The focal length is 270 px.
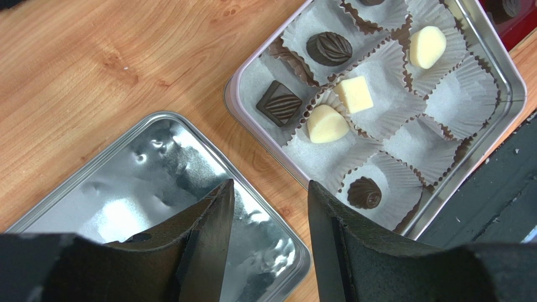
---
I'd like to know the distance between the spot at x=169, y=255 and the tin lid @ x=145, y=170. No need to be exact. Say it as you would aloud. sixteen centimetres
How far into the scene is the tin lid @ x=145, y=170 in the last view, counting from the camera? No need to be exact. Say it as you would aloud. twenty centimetres
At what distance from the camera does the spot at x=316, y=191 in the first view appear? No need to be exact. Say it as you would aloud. twelve centimetres
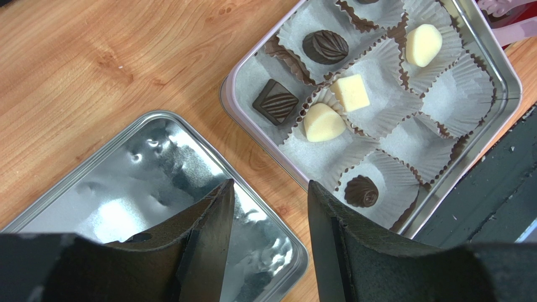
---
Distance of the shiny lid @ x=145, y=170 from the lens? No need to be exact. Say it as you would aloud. twenty centimetres
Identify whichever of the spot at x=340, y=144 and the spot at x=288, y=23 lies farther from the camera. the spot at x=340, y=144
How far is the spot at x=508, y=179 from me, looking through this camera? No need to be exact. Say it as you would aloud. thirty-one centimetres
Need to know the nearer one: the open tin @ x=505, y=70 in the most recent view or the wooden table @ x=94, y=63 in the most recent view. the wooden table
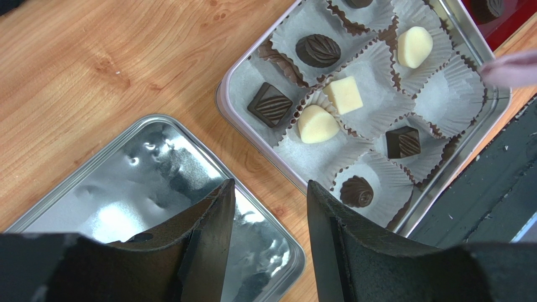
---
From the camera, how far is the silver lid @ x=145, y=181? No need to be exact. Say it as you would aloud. twenty-one centimetres
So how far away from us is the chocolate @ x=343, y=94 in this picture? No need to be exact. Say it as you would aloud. twenty-two centimetres
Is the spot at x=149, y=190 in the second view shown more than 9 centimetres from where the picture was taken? yes
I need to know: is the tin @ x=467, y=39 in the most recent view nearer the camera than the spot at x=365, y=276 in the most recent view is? no
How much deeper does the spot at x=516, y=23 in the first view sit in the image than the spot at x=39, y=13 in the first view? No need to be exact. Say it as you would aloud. ten centimetres
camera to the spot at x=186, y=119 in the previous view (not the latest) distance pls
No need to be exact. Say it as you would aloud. twenty-one centimetres
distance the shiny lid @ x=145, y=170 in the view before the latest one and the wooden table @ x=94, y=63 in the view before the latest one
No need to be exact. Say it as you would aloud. eight centimetres
